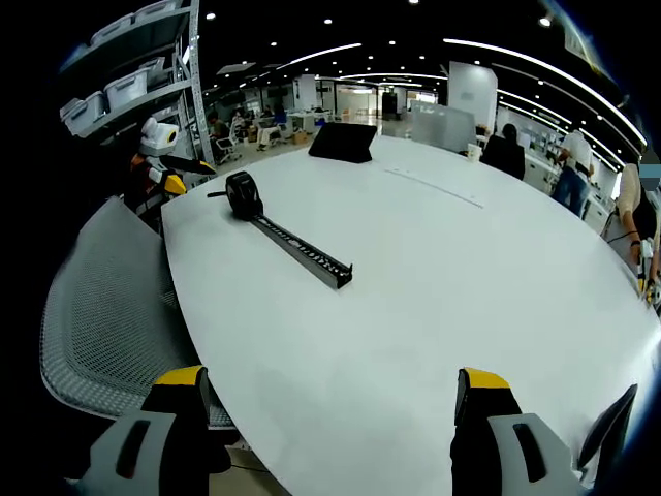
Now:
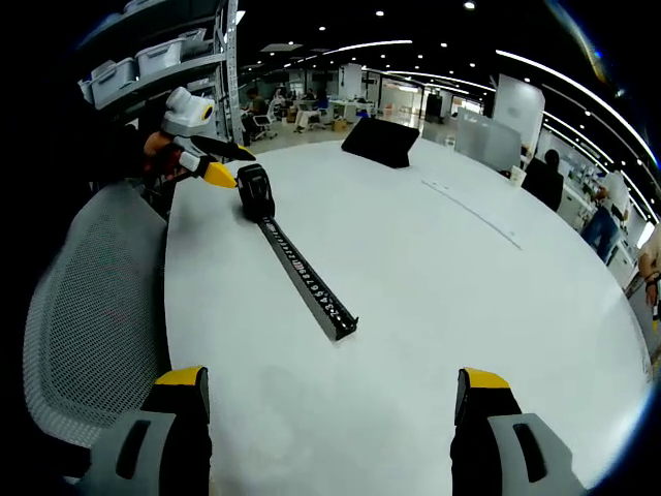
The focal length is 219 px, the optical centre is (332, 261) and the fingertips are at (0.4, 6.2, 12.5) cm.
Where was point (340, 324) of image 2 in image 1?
[338, 274]
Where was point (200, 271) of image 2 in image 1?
[204, 268]
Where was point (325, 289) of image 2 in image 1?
[321, 254]
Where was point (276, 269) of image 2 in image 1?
[274, 253]
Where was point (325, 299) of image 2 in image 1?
[322, 260]
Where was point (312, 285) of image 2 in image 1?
[309, 253]
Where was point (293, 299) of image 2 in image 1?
[294, 271]
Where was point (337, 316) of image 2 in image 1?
[334, 270]
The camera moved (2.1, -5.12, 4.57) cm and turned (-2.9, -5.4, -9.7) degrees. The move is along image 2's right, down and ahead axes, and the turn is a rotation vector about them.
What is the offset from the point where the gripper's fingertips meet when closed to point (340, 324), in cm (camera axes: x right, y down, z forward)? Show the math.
Match in image 1: (338, 274)
Lens distortion: small
With the camera's turn undone = (338, 274) rotated by (2.9, 5.4, 9.7) degrees = (357, 266)
Disparity in y = 266 - 324 = -58 px
Pixels from centre = 266 - 261 = 5 px
Depth = (focal length · move down - pixels from centre · move ahead) / disparity = (219 · (-5.12) - 5 · 4.57) / (-58) = (-1121.28 - 22.85) / (-58) = -1144.13 / (-58) = 19.7 cm
Right of the camera ≈ 0.7 cm
Down from the camera ≈ 5.9 cm
From the fingertips = (right, down, depth) - fingertips = (0.7, 5.9, 19.7) - (0.4, 6.2, 12.5) = (0.3, -0.3, 7.2) cm
If I closed now, would that point be between the fingertips? no
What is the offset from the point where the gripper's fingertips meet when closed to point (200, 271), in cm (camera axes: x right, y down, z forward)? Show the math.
Match in image 1: (204, 268)
Lens distortion: too large to triangulate
Estimated depth ≈ 25.0 cm
Right of the camera ≈ -17.2 cm
Down from the camera ≈ 1.2 cm
From the fingertips = (right, down, depth) - fingertips = (-17.2, 1.2, 25.0) - (0.4, 6.2, 12.5) = (-17.6, -5.0, 12.5) cm
If I closed now, would that point be between the fingertips? no
